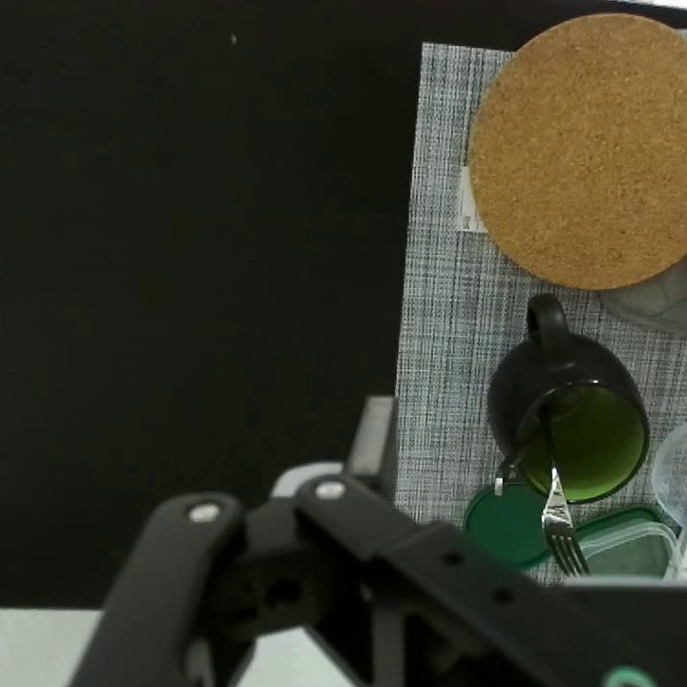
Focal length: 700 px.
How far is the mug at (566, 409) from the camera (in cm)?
46.0
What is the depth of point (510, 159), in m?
0.470
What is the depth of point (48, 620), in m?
0.576
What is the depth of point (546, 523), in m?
0.453
